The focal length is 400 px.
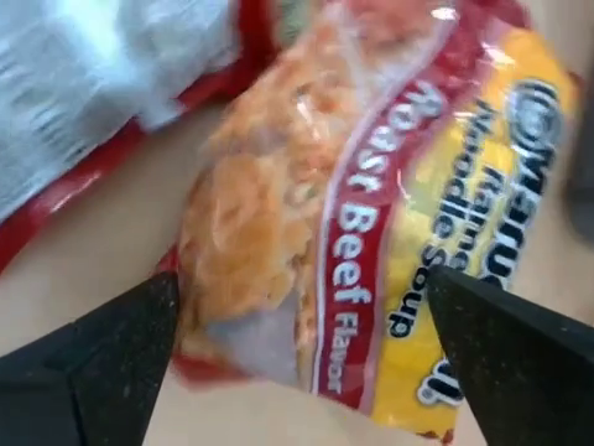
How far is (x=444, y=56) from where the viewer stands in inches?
4.00

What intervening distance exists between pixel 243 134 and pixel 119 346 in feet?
0.181

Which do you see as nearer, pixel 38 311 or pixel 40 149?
pixel 40 149

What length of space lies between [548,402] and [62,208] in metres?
0.119

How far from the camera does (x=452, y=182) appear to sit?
0.099 meters

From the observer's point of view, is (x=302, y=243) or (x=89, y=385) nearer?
(x=89, y=385)

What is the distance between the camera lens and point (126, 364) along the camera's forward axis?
2.80 inches

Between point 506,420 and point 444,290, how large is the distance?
1.16 inches

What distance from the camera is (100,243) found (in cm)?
11.0

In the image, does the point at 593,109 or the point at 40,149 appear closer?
the point at 40,149

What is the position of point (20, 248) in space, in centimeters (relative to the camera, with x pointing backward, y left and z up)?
(-9.7, 7.1, -0.7)

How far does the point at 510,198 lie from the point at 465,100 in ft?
0.088

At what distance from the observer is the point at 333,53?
99 millimetres

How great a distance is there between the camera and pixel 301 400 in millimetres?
130

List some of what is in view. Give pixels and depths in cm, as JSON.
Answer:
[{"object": "Roast Beef packet", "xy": [366, 211], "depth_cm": 9.4}, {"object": "red-edged packet", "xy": [32, 113], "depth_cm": 8.3}]

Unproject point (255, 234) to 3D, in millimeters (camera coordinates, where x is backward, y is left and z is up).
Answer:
(-94, 10, -3)

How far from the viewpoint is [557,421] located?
0.069 m

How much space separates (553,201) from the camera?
14.5 cm
